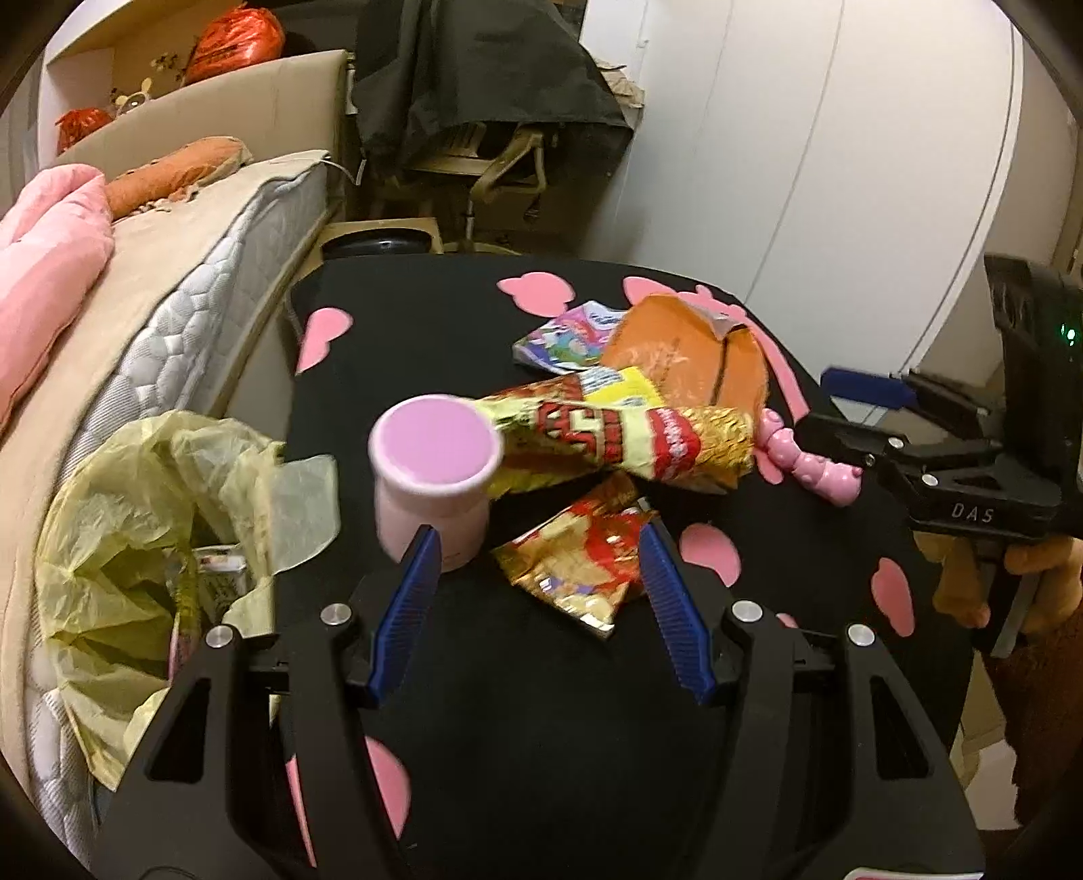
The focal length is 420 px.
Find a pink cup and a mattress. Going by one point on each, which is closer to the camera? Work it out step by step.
Pink cup: at (434, 450), depth ≈ 14.9 cm
Mattress: at (182, 359), depth ≈ 31.5 cm
Compare the depths: 14.9 < 31.5
Answer: pink cup
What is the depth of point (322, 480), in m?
0.18
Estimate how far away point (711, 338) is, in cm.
28.2
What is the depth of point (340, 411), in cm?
23.4
